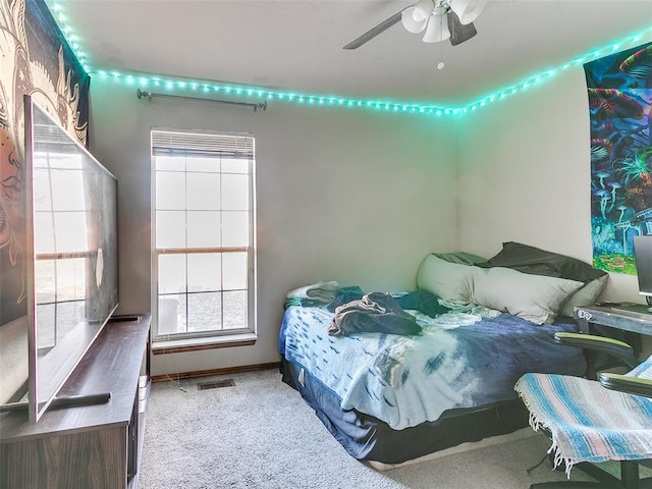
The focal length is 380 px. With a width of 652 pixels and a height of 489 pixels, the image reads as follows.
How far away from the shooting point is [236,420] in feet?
8.25

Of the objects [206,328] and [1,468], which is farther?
[206,328]

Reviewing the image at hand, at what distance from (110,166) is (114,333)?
144cm

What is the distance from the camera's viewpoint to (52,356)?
4.15ft

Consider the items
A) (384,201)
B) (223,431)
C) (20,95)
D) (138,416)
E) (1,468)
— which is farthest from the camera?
(384,201)

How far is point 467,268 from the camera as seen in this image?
134 inches

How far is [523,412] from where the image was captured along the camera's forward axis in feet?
7.52

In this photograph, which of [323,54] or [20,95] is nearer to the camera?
[20,95]

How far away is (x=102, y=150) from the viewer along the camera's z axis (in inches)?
119

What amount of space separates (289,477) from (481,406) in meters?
1.10

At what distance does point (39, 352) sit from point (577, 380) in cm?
228

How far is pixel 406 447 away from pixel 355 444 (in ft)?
0.95

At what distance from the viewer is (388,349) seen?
2.03m

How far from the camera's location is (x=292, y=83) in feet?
10.4

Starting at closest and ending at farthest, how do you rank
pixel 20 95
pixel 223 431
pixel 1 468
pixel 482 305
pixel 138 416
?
pixel 1 468
pixel 20 95
pixel 138 416
pixel 223 431
pixel 482 305

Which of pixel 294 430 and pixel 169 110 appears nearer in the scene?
pixel 294 430

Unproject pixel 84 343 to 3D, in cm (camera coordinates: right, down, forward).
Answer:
(-105, 43, 164)

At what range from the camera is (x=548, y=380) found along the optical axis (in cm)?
190

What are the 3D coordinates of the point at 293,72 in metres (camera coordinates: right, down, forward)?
(-0.25, -1.34, 2.97)

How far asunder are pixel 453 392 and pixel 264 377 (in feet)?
5.78

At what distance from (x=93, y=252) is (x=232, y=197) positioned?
1.69 meters

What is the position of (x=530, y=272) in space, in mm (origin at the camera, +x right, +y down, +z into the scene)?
(1588, 218, 2949)

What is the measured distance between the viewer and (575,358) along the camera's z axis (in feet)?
7.77
